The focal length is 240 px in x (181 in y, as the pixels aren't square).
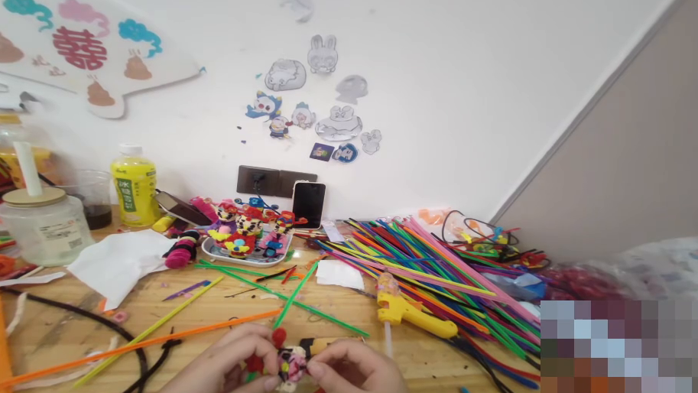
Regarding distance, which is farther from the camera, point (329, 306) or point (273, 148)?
point (273, 148)

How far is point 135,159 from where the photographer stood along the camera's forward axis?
0.375 metres

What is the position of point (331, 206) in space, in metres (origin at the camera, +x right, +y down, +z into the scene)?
(-0.049, 0.035, 0.605)

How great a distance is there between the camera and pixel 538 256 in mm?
571

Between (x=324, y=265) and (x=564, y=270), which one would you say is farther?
(x=564, y=270)

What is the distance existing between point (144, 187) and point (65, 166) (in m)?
0.201

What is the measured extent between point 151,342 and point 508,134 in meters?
0.762

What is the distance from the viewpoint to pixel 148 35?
337 mm

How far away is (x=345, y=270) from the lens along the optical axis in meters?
0.436

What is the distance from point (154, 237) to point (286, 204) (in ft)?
0.863

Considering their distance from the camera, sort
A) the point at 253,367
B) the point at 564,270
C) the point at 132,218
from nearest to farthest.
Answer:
the point at 253,367
the point at 132,218
the point at 564,270

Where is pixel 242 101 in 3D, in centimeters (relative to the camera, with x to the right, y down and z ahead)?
(-19.8, -23.1, 42.8)

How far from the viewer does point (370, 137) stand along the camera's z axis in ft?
1.725

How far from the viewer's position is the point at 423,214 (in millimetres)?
680

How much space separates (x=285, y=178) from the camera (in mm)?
526

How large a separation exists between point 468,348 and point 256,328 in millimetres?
291

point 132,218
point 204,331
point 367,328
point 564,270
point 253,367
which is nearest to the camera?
point 253,367

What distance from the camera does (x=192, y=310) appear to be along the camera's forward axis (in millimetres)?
289

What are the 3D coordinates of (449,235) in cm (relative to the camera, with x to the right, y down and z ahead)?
(23.1, 12.3, 61.7)

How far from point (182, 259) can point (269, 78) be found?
422 millimetres

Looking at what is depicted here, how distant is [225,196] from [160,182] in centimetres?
13.8

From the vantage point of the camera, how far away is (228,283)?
0.345m

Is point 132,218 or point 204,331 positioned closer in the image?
point 204,331
